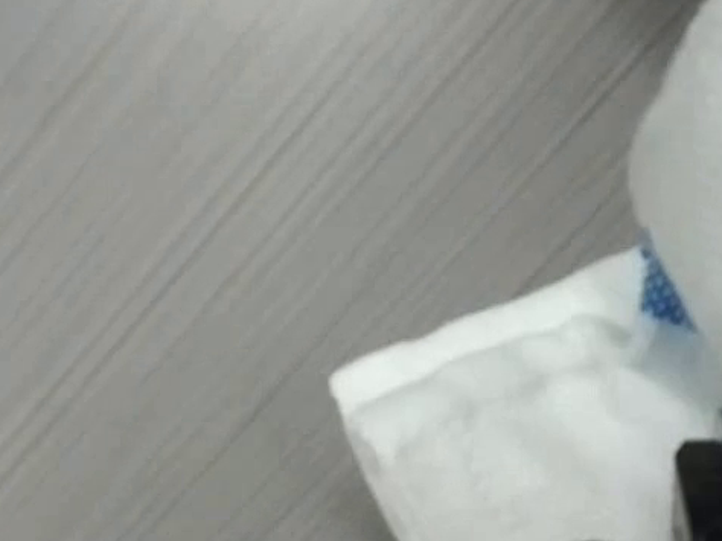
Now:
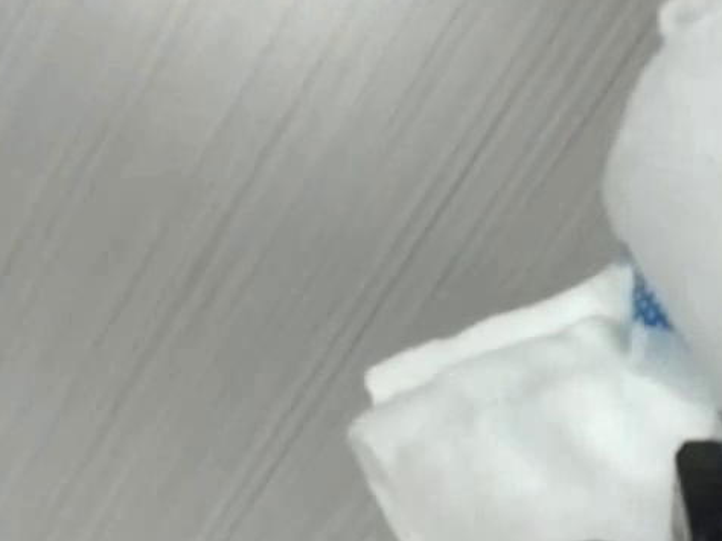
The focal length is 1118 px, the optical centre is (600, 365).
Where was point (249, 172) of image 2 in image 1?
[22, 145]
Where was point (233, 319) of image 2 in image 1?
out of view
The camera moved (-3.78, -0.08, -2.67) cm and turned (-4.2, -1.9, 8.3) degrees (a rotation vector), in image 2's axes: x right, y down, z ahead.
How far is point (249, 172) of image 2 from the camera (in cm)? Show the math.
Same point in image 1: (22, 145)
Lens distortion: small
Without the rotation = (22, 145) rotated by (4.2, 1.9, -8.3) degrees = (29, 147)
Parallax in x = 29 - 249 = -220 px
Pixels from centre = 29 - 600 = -571 px
Depth = (focal length * move right - pixels from centre * move ahead) / parallax = (1118 * (-3.78) - (-571) * (-2.67)) / (-220) = (-4226.04 - 1524.57) / (-220) = -5750.61 / (-220) = 26.1 cm
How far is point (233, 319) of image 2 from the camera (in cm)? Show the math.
Same point in image 1: out of view, so can't triangulate
Depth: about 27.2 cm
